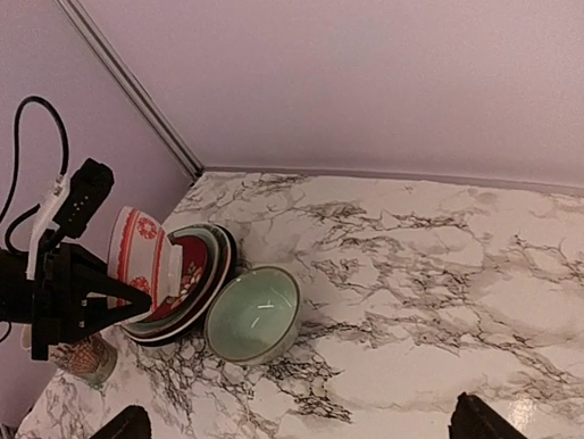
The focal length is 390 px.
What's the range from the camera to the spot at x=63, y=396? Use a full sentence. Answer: The z-distance from the camera to the spot at x=63, y=396 is 55.5 cm.
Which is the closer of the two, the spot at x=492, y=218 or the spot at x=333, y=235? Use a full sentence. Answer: When the spot at x=492, y=218 and the spot at x=333, y=235 are compared by distance to the camera, the closer is the spot at x=492, y=218.
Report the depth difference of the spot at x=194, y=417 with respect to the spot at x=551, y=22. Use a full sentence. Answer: With the spot at x=551, y=22 set to zero depth, the spot at x=194, y=417 sits at 13.8 cm.
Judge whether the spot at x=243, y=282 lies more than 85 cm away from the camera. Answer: no
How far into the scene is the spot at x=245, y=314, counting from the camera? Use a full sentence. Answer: In this image, the depth of the spot at x=245, y=314 is roughly 45.0 cm.
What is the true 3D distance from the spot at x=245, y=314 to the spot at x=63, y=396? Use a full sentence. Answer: As the crow flies, the spot at x=245, y=314 to the spot at x=63, y=396 is 41.1 cm.
